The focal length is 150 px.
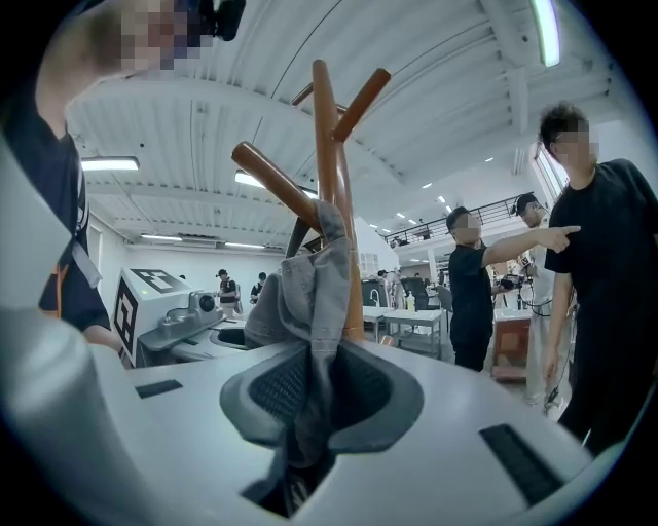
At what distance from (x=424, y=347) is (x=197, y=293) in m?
2.682

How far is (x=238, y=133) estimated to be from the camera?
4.267 feet

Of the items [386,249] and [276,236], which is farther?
[386,249]

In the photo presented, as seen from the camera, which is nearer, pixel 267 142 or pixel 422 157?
pixel 267 142

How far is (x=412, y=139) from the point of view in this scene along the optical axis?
1.523 metres

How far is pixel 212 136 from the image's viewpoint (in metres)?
1.230

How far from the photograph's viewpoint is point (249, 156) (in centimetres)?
8.1

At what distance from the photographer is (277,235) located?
14.510 feet

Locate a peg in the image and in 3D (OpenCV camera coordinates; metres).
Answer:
(272,185), at (-0.038, -0.051, 0.095)

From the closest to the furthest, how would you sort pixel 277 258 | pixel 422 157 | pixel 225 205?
pixel 422 157 → pixel 225 205 → pixel 277 258

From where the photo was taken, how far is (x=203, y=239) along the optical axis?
3.809m

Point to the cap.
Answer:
[308, 298]

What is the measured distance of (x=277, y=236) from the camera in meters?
4.429

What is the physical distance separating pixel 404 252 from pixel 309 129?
204.05 inches

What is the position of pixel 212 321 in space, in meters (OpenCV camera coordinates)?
(-0.135, 0.070, 0.148)

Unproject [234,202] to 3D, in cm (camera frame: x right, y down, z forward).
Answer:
(-179.7, -112.3, 260.5)

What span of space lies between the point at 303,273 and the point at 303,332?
4.0 cm

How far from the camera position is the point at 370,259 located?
15.546ft

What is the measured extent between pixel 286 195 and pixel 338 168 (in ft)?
0.220
